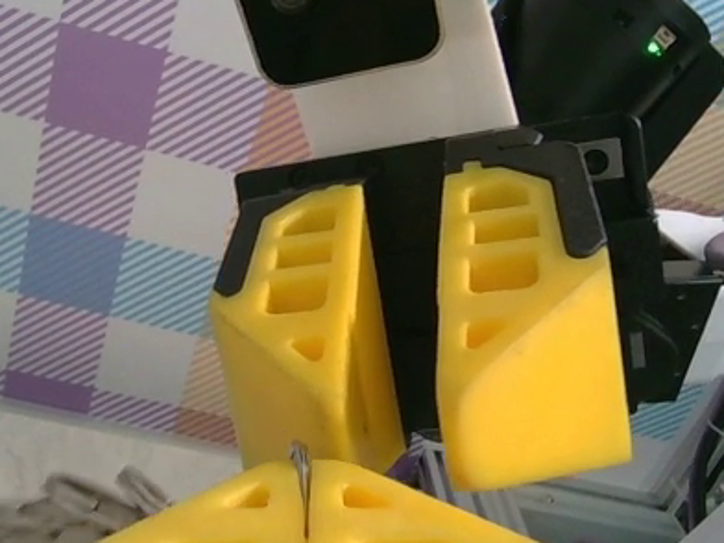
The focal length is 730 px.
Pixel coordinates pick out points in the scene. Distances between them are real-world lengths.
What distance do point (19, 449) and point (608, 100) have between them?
22.34 inches

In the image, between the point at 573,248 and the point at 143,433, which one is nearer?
the point at 573,248

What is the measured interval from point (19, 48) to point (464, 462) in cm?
58.3

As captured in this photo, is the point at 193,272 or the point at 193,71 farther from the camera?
the point at 193,272

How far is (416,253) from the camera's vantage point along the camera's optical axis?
168 millimetres

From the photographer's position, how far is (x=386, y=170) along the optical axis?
16.5 centimetres

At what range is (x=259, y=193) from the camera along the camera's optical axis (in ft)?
0.55

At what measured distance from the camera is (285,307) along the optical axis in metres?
0.12

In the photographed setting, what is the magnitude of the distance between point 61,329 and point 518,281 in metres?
0.66

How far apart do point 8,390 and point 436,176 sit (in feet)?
2.24

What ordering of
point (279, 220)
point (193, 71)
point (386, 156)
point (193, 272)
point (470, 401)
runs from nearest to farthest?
1. point (470, 401)
2. point (279, 220)
3. point (386, 156)
4. point (193, 71)
5. point (193, 272)

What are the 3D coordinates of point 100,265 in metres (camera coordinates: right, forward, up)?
(-0.244, 0.659, 0.006)

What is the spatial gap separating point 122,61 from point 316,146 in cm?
45.8

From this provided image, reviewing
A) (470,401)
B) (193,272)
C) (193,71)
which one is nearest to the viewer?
(470,401)

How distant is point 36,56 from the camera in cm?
56.2

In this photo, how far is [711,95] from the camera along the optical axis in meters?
0.25

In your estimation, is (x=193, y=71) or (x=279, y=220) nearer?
(x=279, y=220)

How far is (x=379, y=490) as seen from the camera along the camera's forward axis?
3.27 inches

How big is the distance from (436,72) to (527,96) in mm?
69

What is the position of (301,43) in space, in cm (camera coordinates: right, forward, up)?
(-1.3, 15.4, 4.9)

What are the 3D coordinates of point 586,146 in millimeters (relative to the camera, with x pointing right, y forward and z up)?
(51, 169, 29)

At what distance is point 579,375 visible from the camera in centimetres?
10.6

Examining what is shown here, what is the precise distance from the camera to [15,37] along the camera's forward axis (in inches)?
21.79
